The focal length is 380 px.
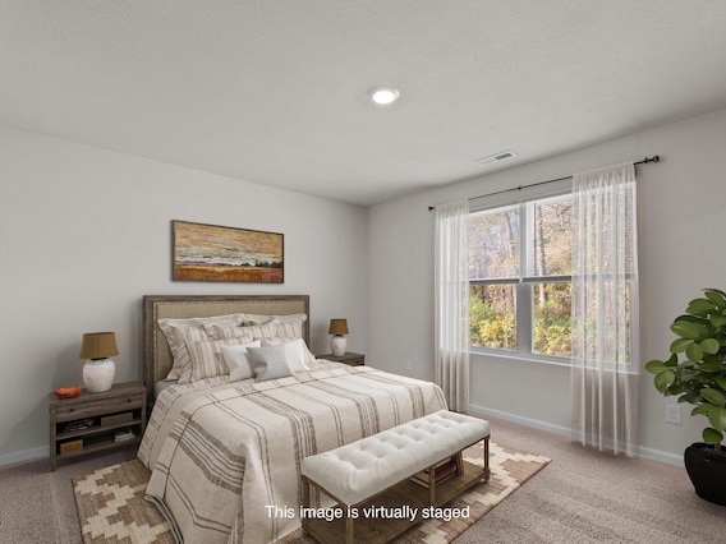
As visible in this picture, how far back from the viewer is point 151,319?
3.46 meters

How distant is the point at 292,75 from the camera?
2.25m

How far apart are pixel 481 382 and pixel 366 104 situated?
304 cm

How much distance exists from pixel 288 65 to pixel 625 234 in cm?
282

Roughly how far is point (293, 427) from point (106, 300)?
7.38ft

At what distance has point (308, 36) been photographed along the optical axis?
1.91 meters

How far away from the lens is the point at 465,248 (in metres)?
4.21

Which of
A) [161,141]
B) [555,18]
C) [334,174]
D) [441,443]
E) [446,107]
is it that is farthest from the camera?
[334,174]

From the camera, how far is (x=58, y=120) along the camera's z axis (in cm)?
283

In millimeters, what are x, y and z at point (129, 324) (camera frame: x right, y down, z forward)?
(-2118, 481, 3471)

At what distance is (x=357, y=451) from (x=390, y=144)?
2426 millimetres

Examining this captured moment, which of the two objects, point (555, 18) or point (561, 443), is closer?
point (555, 18)

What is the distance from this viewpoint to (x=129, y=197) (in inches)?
137

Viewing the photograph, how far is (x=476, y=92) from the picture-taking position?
243 centimetres

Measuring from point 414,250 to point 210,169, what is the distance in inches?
99.7

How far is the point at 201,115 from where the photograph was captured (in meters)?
2.74

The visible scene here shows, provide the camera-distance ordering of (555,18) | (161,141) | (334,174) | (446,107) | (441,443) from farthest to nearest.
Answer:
(334,174) → (161,141) → (446,107) → (441,443) → (555,18)

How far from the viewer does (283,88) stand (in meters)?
2.39

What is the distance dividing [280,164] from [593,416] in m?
3.62

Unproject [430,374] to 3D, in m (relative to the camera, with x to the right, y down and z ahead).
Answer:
(0.81, 1.24, 4.59)

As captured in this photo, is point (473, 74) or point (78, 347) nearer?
point (473, 74)

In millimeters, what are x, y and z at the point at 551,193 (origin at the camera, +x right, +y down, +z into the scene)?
(1775, -741, 3560)

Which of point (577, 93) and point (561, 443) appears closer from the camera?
point (577, 93)
